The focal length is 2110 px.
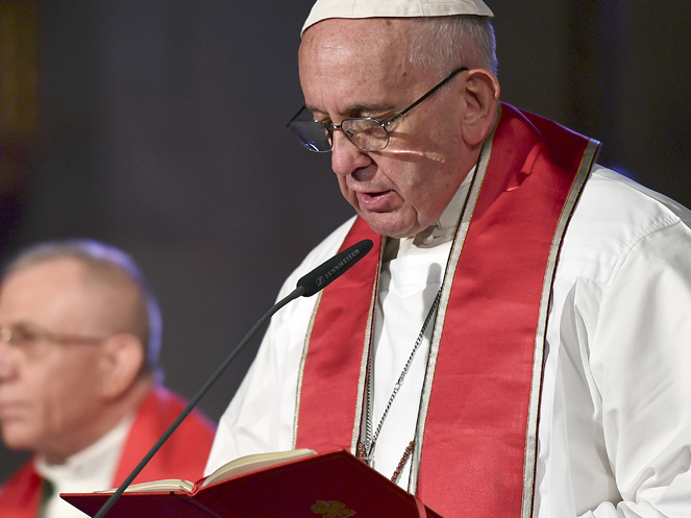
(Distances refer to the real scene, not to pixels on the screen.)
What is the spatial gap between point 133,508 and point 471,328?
1.29 metres

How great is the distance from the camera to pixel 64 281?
8.86 m

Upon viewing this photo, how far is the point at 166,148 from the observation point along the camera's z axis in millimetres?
9315

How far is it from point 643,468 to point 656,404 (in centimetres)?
12

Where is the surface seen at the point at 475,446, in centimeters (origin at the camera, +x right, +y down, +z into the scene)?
(28, 40, 456)

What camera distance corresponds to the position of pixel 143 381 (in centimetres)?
879

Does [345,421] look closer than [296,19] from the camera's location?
Yes

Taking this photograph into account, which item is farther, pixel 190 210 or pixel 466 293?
pixel 190 210

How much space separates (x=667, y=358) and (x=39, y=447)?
16.9 ft

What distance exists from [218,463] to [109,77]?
14.4 feet

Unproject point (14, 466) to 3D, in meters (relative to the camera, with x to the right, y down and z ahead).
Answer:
(-1.40, 0.88, 8.89)

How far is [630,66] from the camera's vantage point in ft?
29.4

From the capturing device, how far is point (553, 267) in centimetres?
458

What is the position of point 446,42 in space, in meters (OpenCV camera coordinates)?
(0.23, -0.50, 4.84)

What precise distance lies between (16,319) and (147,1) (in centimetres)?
160

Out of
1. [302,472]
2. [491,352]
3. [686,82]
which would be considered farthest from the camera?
[686,82]

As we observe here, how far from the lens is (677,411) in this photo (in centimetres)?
386

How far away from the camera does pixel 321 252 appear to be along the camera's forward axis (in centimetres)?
570

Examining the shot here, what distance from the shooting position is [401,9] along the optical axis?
4.79 meters

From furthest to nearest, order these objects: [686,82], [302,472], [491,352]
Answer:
[686,82]
[491,352]
[302,472]

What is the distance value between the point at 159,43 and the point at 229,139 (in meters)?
0.55

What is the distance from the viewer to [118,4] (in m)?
9.46
